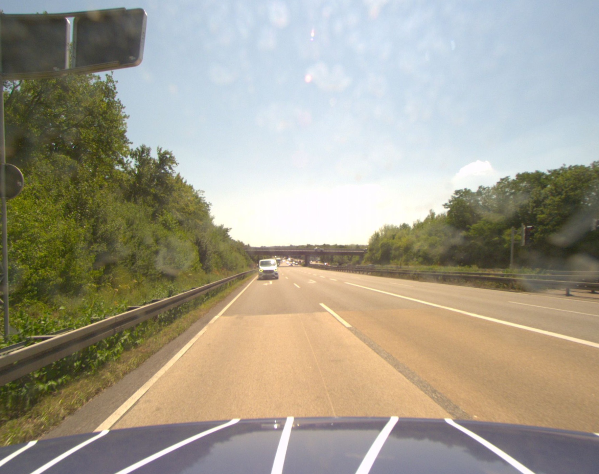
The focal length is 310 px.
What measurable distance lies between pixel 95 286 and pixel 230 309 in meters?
5.19

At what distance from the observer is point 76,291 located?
9.89m

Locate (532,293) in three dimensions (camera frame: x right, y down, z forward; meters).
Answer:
(11.98, 2.96, 16.08)

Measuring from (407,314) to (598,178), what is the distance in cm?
4766

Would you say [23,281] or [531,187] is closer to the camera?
[23,281]

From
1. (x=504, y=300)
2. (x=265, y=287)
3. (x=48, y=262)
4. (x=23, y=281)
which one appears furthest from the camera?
(x=265, y=287)

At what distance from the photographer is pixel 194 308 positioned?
436 inches

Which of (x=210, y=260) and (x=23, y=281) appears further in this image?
(x=210, y=260)

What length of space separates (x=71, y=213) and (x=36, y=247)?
112 inches

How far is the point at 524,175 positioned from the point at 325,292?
5136 centimetres

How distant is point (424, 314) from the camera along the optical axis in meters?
9.00

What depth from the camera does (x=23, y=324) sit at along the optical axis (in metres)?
7.19

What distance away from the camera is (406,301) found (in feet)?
40.0

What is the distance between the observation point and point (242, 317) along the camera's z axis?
925 cm

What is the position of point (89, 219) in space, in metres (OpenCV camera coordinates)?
(-8.22, -0.66, 11.84)

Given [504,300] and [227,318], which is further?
[504,300]

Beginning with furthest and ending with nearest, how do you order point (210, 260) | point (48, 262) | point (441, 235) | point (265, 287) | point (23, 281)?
1. point (441, 235)
2. point (210, 260)
3. point (265, 287)
4. point (48, 262)
5. point (23, 281)

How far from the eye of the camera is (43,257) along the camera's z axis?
8721mm

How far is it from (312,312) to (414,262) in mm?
68786

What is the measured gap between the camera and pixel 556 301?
44.7 feet

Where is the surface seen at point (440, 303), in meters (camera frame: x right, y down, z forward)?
(5.46, 2.63, 11.99)

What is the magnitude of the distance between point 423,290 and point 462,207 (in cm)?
4983

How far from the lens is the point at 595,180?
41.3 metres
